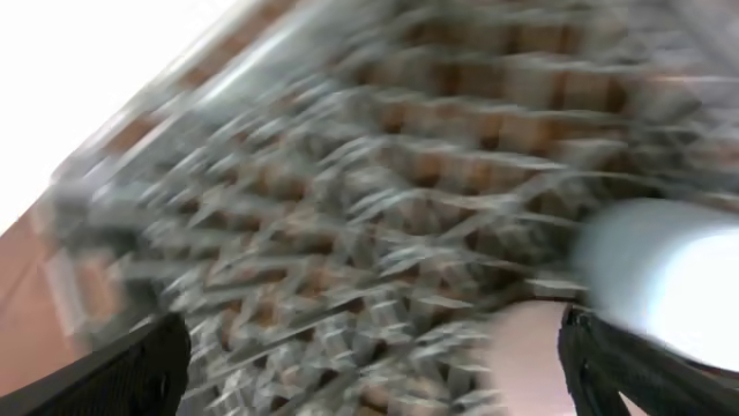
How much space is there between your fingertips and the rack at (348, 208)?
I estimate 22.6cm.

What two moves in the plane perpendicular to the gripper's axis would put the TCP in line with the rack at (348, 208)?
Move the gripper 1.7cm to the left and 6.3cm down.

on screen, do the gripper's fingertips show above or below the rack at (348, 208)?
In the frame, the gripper's fingertips are below the rack at (348, 208).

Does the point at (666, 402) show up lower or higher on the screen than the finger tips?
In the shot, the point at (666, 402) appears lower than the finger tips.

